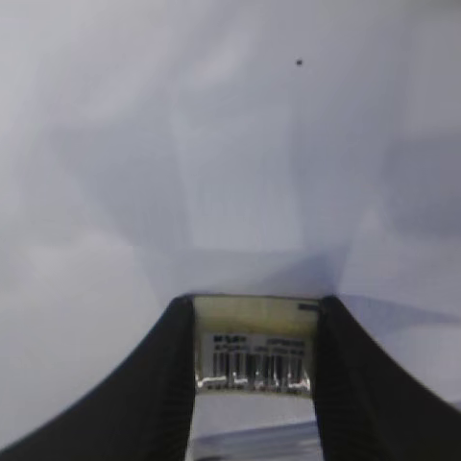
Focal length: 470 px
lateral and vertical fingertip move to the eraser located at (x=254, y=361) (centimeters; use signs: + is right and down): +0.0, +0.5
the eraser located at (x=254, y=361) depth from viewpoint (centimeters): 11.2
